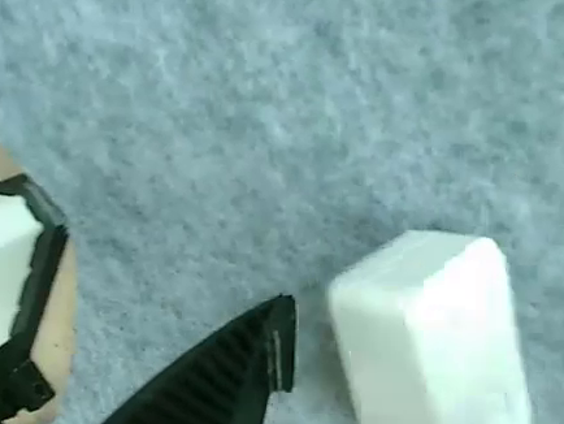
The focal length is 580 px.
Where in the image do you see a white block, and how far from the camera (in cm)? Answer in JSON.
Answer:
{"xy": [430, 375], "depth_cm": 9.7}

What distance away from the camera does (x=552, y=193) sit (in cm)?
10.5

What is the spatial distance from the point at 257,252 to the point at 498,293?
0.054m

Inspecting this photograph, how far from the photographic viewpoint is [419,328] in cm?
9.4

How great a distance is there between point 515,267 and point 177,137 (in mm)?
77

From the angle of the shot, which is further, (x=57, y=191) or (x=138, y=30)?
(x=57, y=191)

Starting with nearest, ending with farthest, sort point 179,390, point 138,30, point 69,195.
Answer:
point 179,390 < point 138,30 < point 69,195

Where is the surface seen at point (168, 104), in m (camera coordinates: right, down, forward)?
(-0.025, -0.023, 0.131)

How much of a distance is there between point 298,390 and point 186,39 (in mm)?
85

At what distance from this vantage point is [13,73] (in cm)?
14.4

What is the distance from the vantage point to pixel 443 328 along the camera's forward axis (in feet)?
0.320

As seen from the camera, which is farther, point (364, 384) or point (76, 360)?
point (76, 360)

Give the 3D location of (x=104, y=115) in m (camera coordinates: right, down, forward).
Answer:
(-0.040, -0.022, 0.138)

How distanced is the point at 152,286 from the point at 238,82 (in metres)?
0.058

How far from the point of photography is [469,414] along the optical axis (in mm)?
103

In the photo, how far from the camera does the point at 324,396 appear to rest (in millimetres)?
141

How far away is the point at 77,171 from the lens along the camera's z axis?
0.147 m

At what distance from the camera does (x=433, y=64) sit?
106mm
